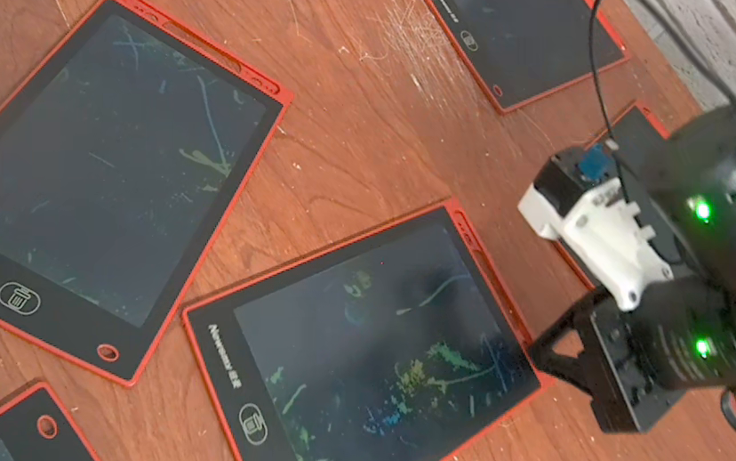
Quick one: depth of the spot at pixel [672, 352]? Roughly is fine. It's 33cm away.
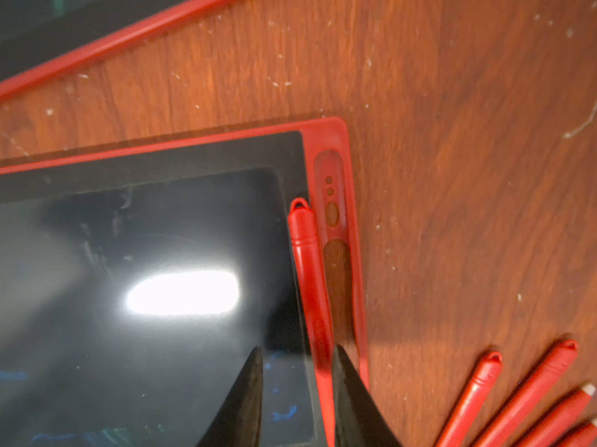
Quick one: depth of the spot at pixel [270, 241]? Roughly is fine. It's 9cm away.
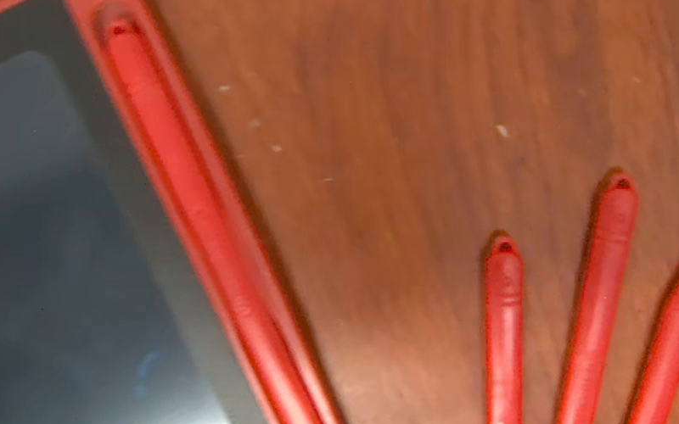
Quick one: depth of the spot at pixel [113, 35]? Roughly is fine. It's 13cm away.
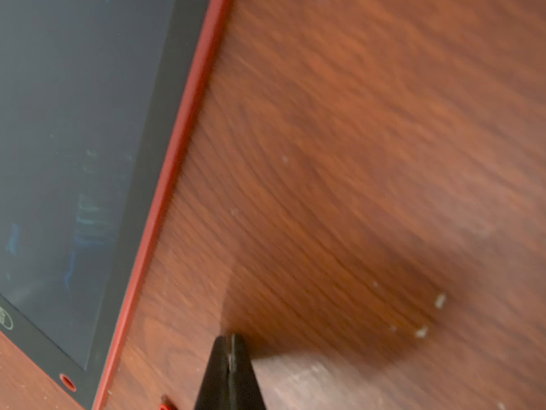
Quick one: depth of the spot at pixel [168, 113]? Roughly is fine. It's 7cm away.
